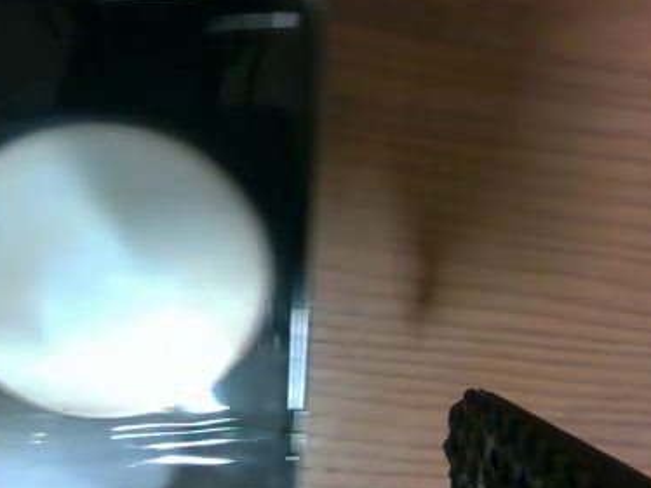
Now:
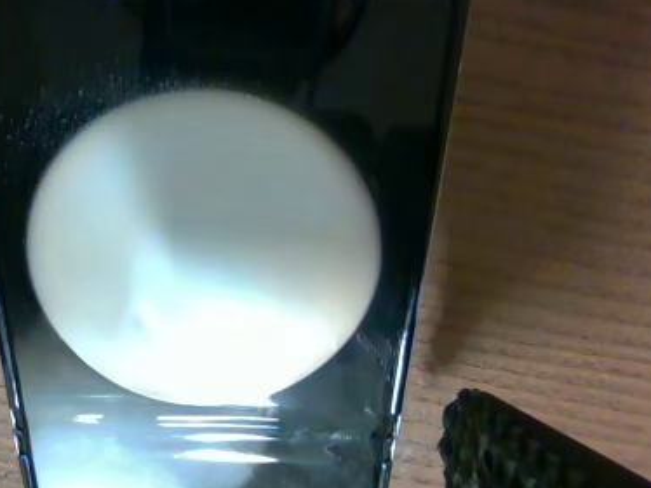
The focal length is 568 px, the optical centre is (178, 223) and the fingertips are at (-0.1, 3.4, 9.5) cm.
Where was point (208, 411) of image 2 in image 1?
[120, 421]
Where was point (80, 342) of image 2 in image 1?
out of view
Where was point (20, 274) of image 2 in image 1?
out of view
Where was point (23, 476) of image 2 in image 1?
out of view
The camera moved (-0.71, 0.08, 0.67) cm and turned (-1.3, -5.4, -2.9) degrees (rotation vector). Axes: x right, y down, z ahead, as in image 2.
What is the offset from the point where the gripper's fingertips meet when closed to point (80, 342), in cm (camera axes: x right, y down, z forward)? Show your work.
In image 1: out of view, so can't triangulate
Depth ≈ 9.5 cm
Right of the camera = (x - centre x) × depth / focal length = (80 - 178) × 9.5 / 568 = -1.6 cm
Down from the camera = (y - centre y) × depth / focal length = (342 - 223) × 9.5 / 568 = 2.0 cm
Offset = (right, down, depth) - fingertips = (-1.6, 2.0, 9.5) - (-0.1, 3.4, 9.5) = (-1.5, -1.4, 0.0) cm
Between the fingers? maybe
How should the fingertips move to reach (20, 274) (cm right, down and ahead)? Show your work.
In image 1: out of view, so can't triangulate
Depth ≈ 9.2 cm
Right of the camera = (x - centre x) × depth / focal length = (20 - 178) × 9.2 / 568 = -2.6 cm
Down from the camera = (y - centre y) × depth / focal length = (274 - 223) × 9.2 / 568 = 0.8 cm
Offset = (right, down, depth) - fingertips = (-2.6, 0.8, 9.2) - (-0.1, 3.4, 9.5) = (-2.5, -2.6, -0.3) cm
Between the fingers? no
